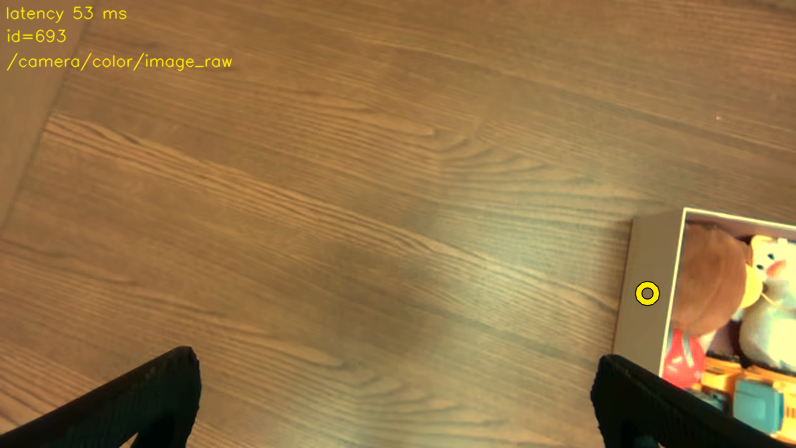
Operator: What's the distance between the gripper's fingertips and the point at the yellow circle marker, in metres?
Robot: 0.379m
